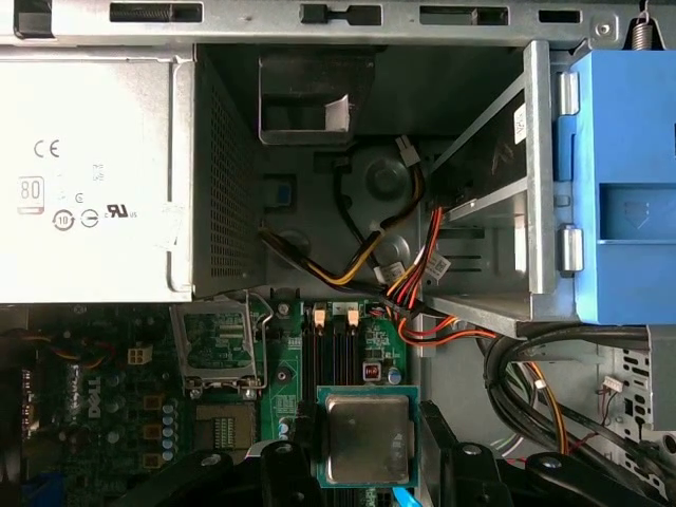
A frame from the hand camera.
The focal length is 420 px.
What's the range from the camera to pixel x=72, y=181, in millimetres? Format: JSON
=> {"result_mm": 132}
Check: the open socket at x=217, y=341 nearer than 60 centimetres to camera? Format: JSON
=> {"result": true}
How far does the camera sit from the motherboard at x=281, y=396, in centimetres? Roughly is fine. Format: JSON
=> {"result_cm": 27}
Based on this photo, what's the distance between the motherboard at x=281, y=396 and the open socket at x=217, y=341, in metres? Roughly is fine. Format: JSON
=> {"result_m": 0.06}
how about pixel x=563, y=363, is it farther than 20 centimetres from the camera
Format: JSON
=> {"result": true}
